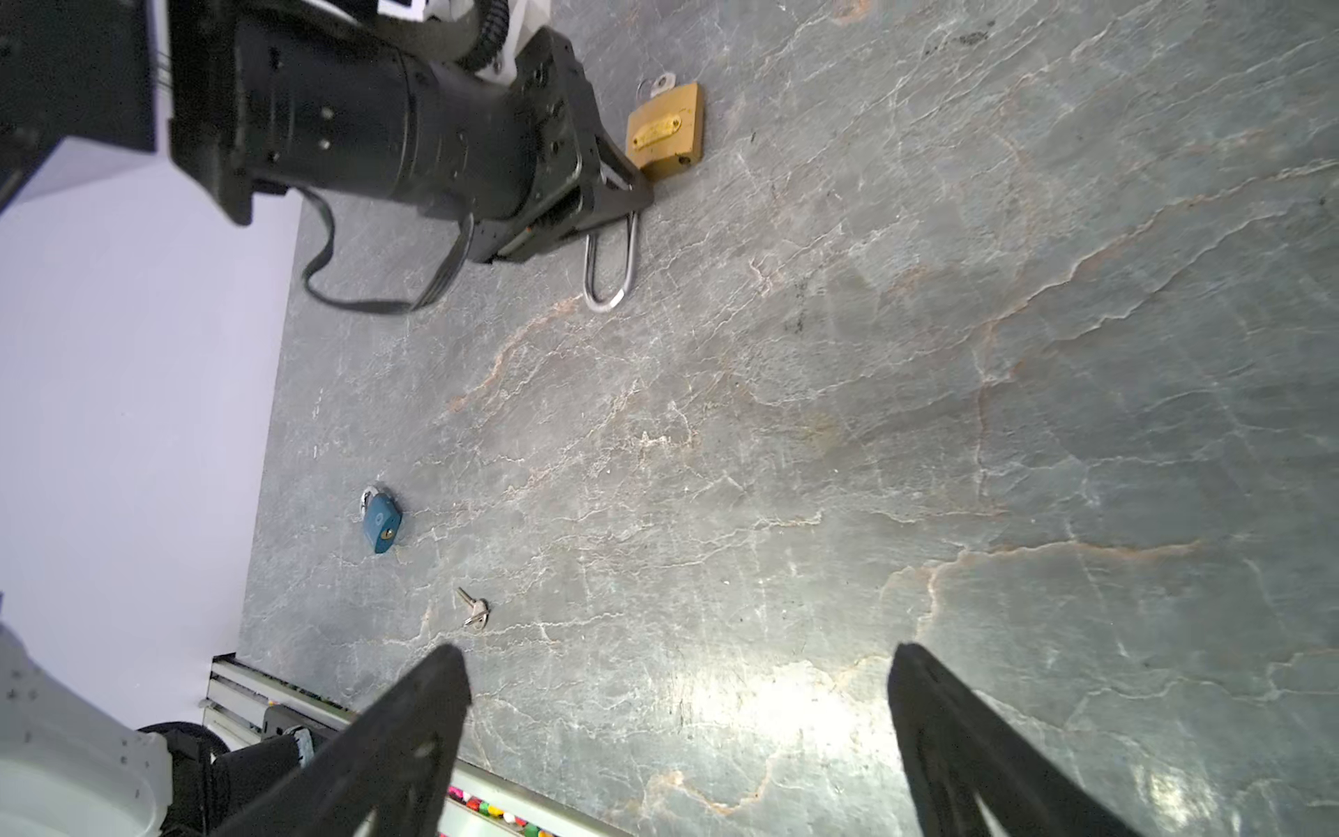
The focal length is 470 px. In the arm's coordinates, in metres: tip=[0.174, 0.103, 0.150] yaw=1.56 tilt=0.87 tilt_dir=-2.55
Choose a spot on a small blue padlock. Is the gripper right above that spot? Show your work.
Small blue padlock: at (382, 523)
Where the gripper would land: (847, 584)
Error right in the image ~ -0.390 m
Error up in the image ~ 0.021 m
Image right, in the arm's axes = (cos(yaw), sin(yaw)) = (cos(1.56), sin(1.56)) = (0.011, 1.000)
Image up, in the arm's axes = (-sin(yaw), cos(yaw)) = (-1.000, 0.011)
Move = error right * image right + error up * image up = -0.390 * (0.011, 1.000) + 0.021 * (-1.000, 0.011) = (-0.025, -0.390) m
Goal = tip + move = (0.174, 0.103) + (-0.025, -0.390) = (0.149, -0.287) m
Distance to move = sqrt((-0.025)**2 + (-0.390)**2) = 0.391 m
Lined up (within 0.02 m)? 0.391 >= 0.02, so no
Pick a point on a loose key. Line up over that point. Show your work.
Loose key: at (475, 607)
Where the gripper would land: (847, 584)
Error right in the image ~ -0.269 m
Error up in the image ~ -0.035 m
Image right, in the arm's axes = (cos(yaw), sin(yaw)) = (cos(1.56), sin(1.56)) = (0.011, 1.000)
Image up, in the arm's axes = (-sin(yaw), cos(yaw)) = (-1.000, 0.011)
Move = error right * image right + error up * image up = -0.269 * (0.011, 1.000) + (-0.035) * (-1.000, 0.011) = (0.032, -0.269) m
Goal = tip + move = (0.174, 0.103) + (0.032, -0.269) = (0.206, -0.166) m
Distance to move = sqrt(0.032**2 + (-0.269)**2) = 0.271 m
Lined up before the move (within 0.02 m)? 0.271 >= 0.02, so no
